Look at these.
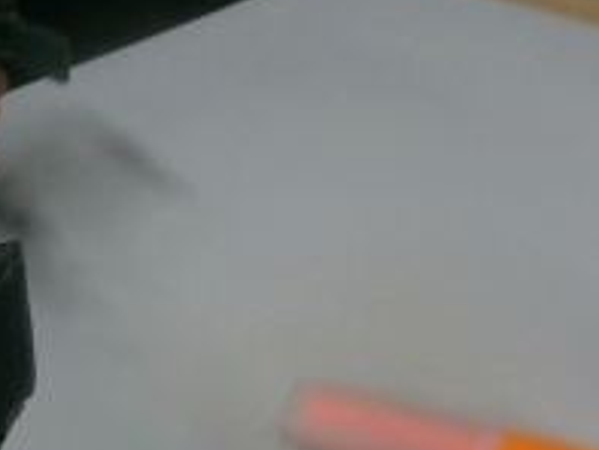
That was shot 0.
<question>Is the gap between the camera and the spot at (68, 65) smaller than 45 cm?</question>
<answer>Yep</answer>
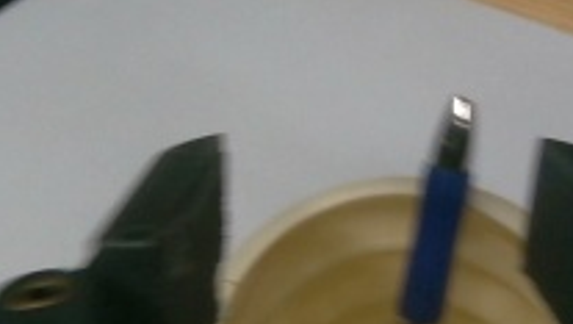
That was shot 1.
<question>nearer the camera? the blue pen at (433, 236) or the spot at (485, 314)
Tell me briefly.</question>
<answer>It looks like the blue pen at (433, 236) is nearer.</answer>
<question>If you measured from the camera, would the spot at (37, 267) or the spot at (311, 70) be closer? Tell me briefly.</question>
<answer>That would be the spot at (37, 267).</answer>
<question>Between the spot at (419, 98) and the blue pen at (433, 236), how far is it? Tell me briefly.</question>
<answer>approx 18.8 cm</answer>
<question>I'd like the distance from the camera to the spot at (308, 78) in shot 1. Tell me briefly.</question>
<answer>Its depth is about 32.8 cm.</answer>
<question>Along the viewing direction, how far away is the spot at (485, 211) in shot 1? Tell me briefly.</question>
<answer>I'd estimate 13.8 cm.</answer>
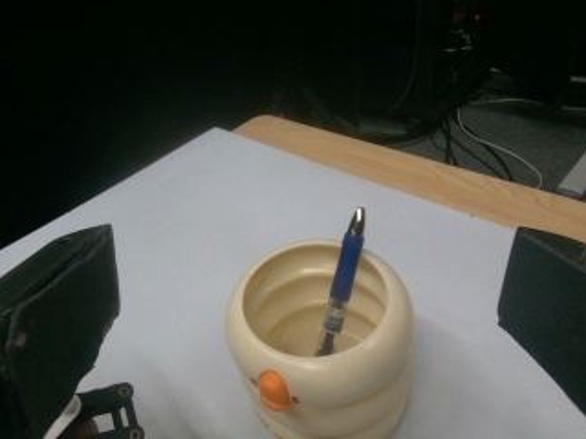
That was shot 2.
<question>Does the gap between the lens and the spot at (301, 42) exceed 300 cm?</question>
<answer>Nope</answer>
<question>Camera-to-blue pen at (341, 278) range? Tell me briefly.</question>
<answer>Approximately 22.4 cm.</answer>
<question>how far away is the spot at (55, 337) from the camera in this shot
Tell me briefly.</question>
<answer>Maybe 6.4 cm.</answer>
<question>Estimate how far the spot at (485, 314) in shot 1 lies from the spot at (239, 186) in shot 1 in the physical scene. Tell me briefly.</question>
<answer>roughly 14.7 cm</answer>
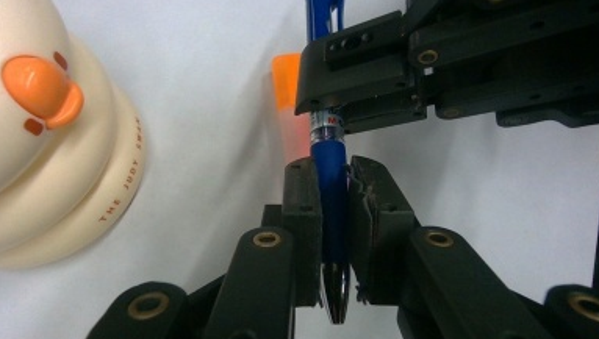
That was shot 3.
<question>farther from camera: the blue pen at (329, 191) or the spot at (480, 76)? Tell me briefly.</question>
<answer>The spot at (480, 76), by depth.</answer>
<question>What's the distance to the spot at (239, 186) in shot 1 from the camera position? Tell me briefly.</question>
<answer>Looks like 29.1 cm.</answer>
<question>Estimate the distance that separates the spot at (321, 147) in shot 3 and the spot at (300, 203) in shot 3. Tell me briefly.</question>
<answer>Close to 2.3 cm.</answer>
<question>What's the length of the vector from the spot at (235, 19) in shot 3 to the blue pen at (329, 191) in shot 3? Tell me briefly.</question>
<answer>The distance is about 17.0 cm.</answer>
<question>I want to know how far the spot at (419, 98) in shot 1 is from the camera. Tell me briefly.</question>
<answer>I'd estimate 30.3 cm.</answer>
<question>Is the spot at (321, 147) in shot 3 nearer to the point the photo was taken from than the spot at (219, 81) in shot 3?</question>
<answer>Yep</answer>
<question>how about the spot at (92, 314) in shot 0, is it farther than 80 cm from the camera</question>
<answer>Nope</answer>
